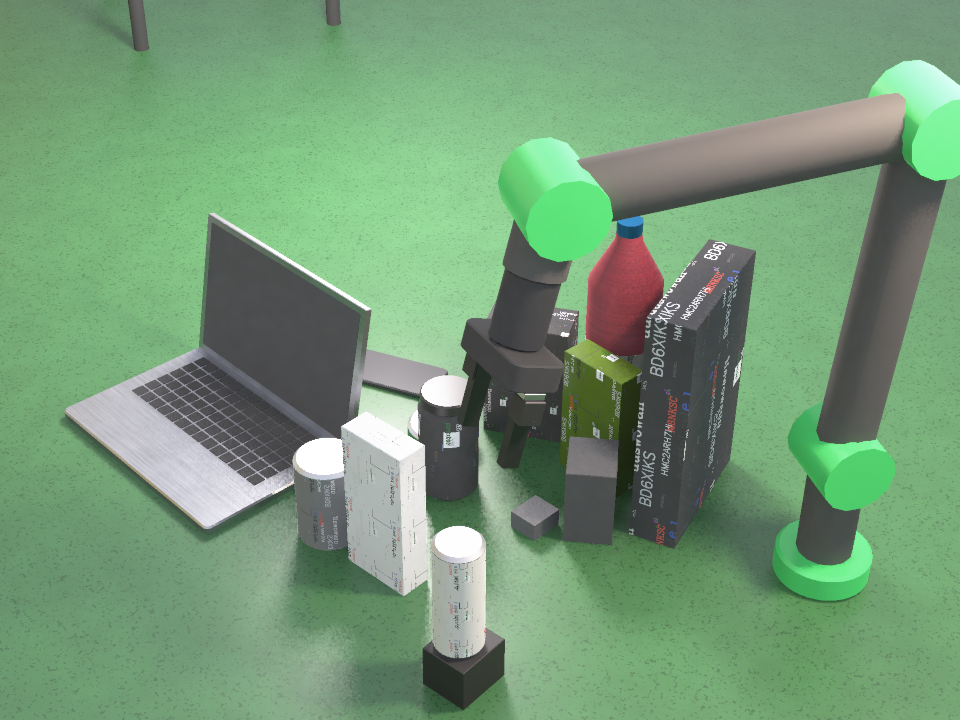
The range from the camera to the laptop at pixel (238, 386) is 1.95 m.
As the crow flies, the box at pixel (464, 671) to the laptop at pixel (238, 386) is 0.61 m.
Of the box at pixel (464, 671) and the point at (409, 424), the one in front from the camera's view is the box at pixel (464, 671).
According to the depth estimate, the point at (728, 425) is 1.79 m from the camera.
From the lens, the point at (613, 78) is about 2.78 m away.
